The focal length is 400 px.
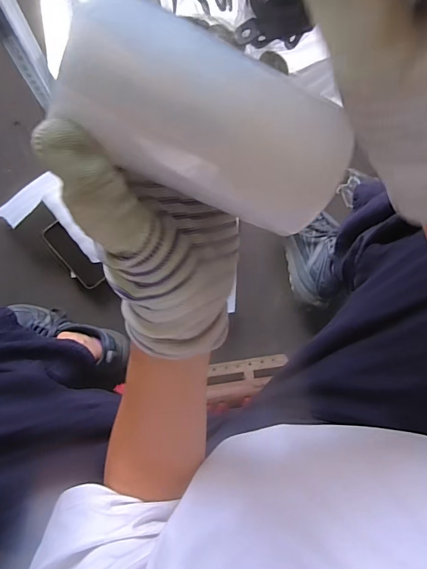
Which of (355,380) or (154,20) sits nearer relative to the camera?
(154,20)

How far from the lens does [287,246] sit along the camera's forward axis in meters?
0.786

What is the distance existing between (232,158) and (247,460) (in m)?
0.223

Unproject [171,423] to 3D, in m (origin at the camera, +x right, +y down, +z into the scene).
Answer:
(-0.027, 0.087, 0.250)

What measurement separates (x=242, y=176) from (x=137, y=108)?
4.6 cm

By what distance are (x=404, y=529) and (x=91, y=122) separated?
227 mm

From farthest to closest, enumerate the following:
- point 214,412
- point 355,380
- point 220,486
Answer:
point 214,412 → point 355,380 → point 220,486

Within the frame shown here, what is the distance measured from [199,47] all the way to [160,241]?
0.219 feet

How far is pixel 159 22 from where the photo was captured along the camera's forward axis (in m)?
0.120

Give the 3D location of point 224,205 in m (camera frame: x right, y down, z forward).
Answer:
(0.004, -0.032, 0.161)

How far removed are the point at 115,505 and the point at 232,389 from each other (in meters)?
0.310

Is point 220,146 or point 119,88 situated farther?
point 220,146

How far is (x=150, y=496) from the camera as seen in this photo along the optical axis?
273 millimetres

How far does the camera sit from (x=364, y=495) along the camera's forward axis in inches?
8.93

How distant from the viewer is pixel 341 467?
0.255 metres

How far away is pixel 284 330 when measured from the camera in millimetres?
823

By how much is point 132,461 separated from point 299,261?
571mm

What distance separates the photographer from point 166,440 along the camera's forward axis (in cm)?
25.6

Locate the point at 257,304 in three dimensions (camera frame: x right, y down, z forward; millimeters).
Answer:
(89, 41, 813)

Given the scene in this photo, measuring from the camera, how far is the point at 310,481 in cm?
25.2

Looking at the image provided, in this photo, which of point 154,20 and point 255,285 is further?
point 255,285

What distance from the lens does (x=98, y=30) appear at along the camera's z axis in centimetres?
11.2

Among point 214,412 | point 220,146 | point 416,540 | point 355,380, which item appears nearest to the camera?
point 220,146
